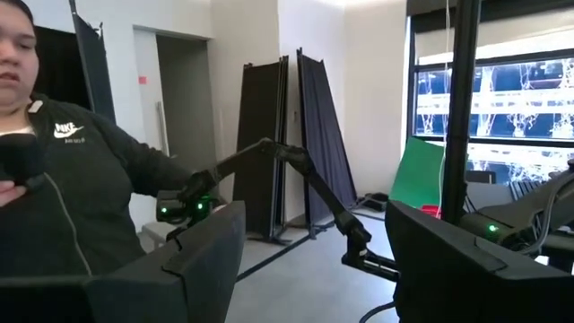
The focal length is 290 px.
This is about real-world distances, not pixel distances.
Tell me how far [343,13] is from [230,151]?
2.20 meters

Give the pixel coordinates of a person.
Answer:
(62, 161)

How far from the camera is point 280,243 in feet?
9.79

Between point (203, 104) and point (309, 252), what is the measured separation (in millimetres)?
2205

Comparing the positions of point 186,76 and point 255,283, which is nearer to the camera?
point 255,283

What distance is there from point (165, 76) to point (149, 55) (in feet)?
1.14

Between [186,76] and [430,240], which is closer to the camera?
[430,240]

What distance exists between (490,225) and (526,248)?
4.4 centimetres

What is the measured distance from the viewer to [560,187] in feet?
1.28

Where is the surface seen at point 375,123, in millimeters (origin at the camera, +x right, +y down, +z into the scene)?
(1029, -476, 3616)

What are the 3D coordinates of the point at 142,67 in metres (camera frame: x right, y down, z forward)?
(-1.689, -1.053, 3.235)

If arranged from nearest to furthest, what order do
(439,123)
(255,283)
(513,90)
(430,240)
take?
(430,240) < (255,283) < (513,90) < (439,123)

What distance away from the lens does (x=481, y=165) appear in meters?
3.26

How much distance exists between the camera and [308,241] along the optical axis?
9.825 ft

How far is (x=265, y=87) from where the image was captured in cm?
303.0

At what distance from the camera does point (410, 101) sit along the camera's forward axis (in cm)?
354.5

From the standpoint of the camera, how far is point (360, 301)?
2007 mm

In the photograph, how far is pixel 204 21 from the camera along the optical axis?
11.190 ft
